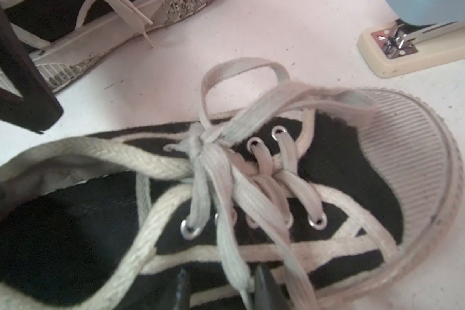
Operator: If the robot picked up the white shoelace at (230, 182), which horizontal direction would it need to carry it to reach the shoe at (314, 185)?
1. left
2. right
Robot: 2
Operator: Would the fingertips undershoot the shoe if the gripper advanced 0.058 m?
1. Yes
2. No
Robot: 2
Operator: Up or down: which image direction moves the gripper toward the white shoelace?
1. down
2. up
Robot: 2
